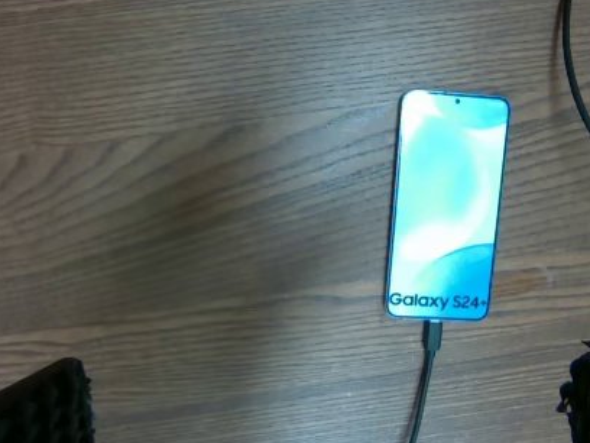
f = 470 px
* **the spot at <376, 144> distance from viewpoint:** 0.32m
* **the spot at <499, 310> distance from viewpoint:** 0.34m
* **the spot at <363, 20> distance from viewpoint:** 0.31m
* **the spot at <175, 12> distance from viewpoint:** 0.31m
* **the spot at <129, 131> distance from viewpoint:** 0.32m
